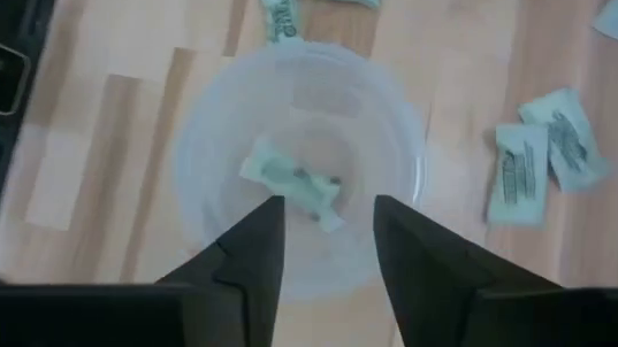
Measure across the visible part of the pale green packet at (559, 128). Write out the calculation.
Physical size ≈ 6.2 cm
Endpoints: (545, 96), (585, 188)
Apparent size = √((585 - 545)² + (188 - 96)²) = 100 px
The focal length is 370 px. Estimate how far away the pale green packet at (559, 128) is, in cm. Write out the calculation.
Depth = focal length × physical size / apparent size = 370 × 6.2 / 100 = 22.9 cm
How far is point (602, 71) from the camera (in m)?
0.237
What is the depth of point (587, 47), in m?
0.239
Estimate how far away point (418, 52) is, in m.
0.247
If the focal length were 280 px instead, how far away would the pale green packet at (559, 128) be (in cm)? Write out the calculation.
Depth = focal length × physical size / apparent size = 280 × 6.2 / 100 = 17.4 cm
